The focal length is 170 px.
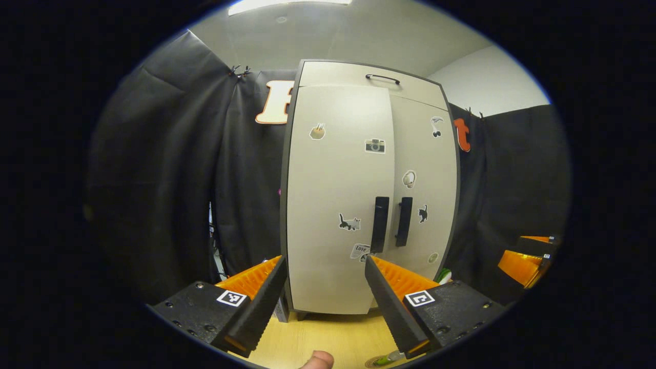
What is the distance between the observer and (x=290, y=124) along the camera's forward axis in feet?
1.22

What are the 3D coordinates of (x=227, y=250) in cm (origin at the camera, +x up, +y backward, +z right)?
(-36.3, -66.0, -50.5)

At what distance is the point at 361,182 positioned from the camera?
1.214ft

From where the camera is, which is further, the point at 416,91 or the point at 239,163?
the point at 239,163

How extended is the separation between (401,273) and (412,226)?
1.088ft

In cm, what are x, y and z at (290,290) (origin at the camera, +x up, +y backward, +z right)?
(-34.1, -38.0, -10.7)

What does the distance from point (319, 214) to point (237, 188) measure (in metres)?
0.53

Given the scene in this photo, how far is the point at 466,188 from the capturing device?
0.74 m

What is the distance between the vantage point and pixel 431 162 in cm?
38.2

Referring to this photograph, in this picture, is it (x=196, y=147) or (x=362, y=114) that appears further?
(x=196, y=147)

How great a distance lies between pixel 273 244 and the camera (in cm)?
73.8

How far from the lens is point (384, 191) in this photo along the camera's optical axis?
366 millimetres

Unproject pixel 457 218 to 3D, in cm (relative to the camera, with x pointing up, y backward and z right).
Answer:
(-21.1, -73.8, 78.5)

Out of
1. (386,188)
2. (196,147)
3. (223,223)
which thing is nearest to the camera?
(386,188)

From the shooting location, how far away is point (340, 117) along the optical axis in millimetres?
369

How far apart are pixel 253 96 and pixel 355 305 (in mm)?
1105

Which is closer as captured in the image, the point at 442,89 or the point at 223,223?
the point at 442,89

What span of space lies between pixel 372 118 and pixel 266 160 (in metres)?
0.53

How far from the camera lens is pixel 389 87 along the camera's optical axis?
0.39 metres

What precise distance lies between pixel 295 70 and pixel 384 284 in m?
1.03

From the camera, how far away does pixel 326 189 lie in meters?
0.37

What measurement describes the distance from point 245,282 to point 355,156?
0.35 meters

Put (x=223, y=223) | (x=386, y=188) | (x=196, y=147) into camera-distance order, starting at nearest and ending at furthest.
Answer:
(x=386, y=188), (x=196, y=147), (x=223, y=223)
